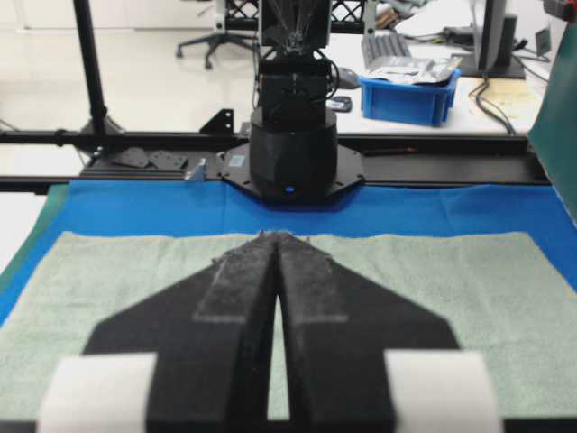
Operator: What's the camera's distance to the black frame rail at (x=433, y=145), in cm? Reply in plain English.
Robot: In this image, the depth of the black frame rail at (x=433, y=145) is roughly 77.4 cm.
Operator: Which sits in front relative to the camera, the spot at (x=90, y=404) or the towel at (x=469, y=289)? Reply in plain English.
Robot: In the comparison between the spot at (x=90, y=404) and the towel at (x=469, y=289), the closer to the camera is the spot at (x=90, y=404).
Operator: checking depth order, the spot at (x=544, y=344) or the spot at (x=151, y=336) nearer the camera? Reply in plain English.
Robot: Comparing the spot at (x=544, y=344) with the spot at (x=151, y=336), the nearer to the camera is the spot at (x=151, y=336).
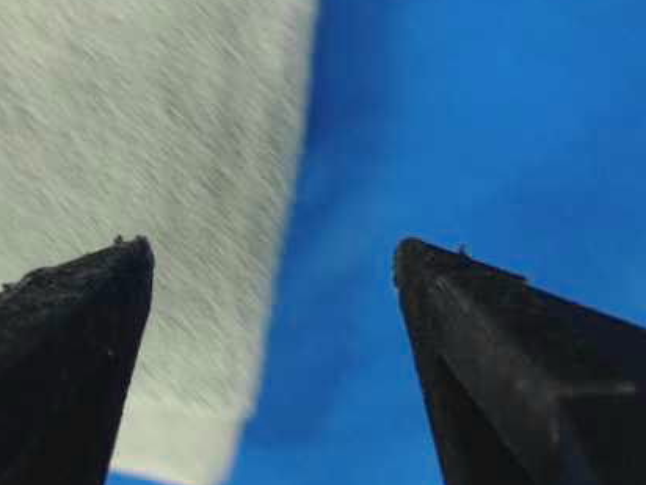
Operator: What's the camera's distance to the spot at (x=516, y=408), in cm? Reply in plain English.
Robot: In this image, the depth of the spot at (x=516, y=408) is roughly 10.2 cm.
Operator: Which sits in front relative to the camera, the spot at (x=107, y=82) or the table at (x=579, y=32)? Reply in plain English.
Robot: In the comparison between the spot at (x=107, y=82) and the table at (x=579, y=32), the closer to the camera is the spot at (x=107, y=82).
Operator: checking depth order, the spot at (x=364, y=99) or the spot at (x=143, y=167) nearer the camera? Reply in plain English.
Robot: Comparing the spot at (x=364, y=99) with the spot at (x=143, y=167), the nearer to the camera is the spot at (x=143, y=167).
